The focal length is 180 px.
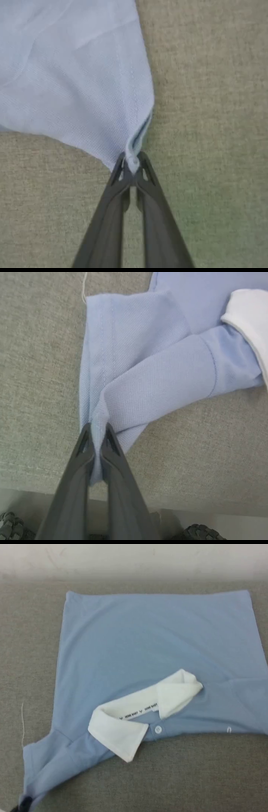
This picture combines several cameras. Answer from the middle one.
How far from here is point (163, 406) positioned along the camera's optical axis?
13.0 cm

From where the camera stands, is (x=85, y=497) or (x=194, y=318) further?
(x=194, y=318)

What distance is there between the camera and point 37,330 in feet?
0.370

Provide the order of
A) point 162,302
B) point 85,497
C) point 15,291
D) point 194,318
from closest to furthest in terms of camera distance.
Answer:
point 85,497, point 15,291, point 162,302, point 194,318

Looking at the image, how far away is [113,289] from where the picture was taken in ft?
0.443

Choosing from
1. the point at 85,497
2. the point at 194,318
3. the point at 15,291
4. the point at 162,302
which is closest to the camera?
the point at 85,497

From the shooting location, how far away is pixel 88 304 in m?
0.121

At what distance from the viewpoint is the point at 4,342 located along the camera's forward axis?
105 millimetres

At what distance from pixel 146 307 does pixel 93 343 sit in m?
0.048

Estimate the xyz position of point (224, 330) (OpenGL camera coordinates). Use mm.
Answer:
(75, 63, -162)

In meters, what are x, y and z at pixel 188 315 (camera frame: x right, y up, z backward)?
(0.045, 0.075, -0.157)

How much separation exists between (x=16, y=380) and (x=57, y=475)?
3.02 inches

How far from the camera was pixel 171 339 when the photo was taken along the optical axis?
14.5 cm

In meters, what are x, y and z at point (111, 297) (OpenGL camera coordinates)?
(-0.015, 0.074, -0.122)

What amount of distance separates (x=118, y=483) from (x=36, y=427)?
0.085 meters

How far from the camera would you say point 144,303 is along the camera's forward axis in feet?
0.427

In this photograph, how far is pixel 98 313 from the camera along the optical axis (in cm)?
11.9

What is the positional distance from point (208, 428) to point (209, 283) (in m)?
0.132

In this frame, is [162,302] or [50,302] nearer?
[50,302]

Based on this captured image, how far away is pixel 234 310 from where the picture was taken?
6.43 inches

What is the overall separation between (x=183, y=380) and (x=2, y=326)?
0.126 meters

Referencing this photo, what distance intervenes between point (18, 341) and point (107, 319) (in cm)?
6.1

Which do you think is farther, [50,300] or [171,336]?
[171,336]
